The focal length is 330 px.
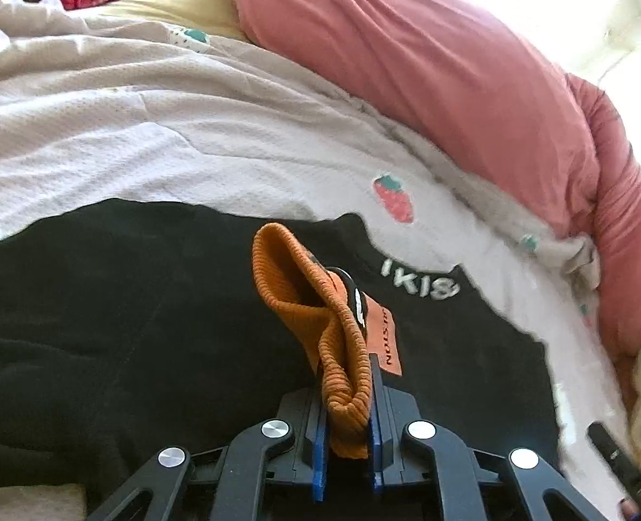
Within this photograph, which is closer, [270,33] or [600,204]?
[270,33]

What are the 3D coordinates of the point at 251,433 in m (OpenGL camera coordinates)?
(-0.018, -0.042, -0.073)

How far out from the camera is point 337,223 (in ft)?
0.829

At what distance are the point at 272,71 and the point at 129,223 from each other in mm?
306

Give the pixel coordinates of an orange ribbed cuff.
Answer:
(303,287)

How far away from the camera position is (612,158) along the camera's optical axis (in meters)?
0.433

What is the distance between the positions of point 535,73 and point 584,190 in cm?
27.0

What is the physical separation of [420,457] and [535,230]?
502mm

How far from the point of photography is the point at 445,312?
273 millimetres

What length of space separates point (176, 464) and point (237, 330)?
0.107 metres

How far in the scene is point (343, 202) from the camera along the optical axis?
304mm

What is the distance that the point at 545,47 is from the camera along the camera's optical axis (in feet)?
6.522

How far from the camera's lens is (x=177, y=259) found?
0.170 m

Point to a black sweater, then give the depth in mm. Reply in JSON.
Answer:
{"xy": [130, 293], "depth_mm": 141}

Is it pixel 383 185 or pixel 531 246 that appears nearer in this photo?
pixel 383 185

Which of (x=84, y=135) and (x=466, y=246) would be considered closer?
(x=84, y=135)

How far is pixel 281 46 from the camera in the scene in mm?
405

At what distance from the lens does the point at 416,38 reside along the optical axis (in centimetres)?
35.6

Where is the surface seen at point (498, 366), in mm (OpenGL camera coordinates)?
(165, -97, -266)
